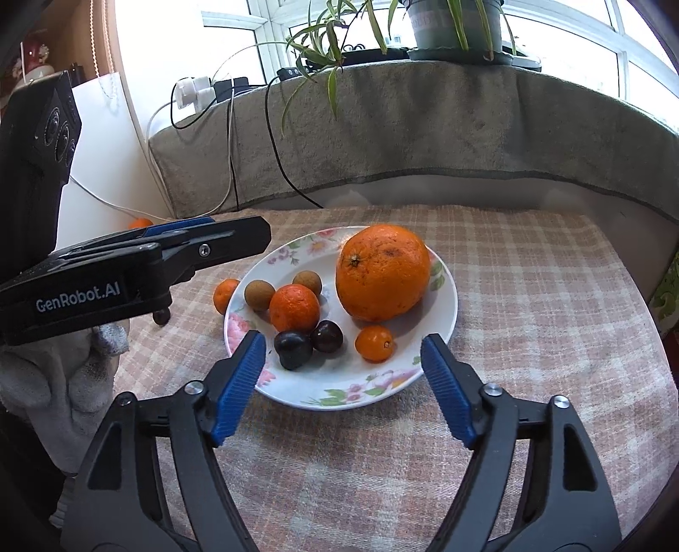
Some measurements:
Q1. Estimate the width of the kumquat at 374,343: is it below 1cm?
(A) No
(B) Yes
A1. (A) No

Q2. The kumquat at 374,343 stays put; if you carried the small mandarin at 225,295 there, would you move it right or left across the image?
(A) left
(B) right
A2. (B) right

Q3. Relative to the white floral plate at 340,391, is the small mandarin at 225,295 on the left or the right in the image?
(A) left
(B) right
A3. (A) left

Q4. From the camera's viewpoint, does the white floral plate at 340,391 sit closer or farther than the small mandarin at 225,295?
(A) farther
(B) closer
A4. (B) closer

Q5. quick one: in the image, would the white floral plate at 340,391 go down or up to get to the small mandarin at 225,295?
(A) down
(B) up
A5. (B) up

